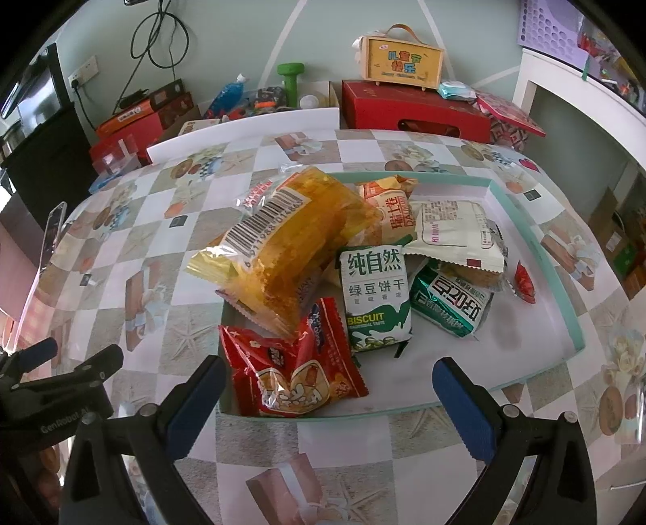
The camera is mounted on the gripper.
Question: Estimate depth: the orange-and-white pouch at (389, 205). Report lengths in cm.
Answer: 20.1 cm

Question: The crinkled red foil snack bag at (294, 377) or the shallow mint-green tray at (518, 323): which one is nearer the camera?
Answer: the crinkled red foil snack bag

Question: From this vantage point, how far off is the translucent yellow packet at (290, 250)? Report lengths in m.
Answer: 0.119 m

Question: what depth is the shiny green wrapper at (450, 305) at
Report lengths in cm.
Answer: 15.8 cm

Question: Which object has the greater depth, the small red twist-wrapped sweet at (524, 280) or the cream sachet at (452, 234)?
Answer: the small red twist-wrapped sweet

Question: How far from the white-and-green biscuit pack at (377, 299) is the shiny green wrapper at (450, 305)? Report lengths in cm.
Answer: 5.6 cm

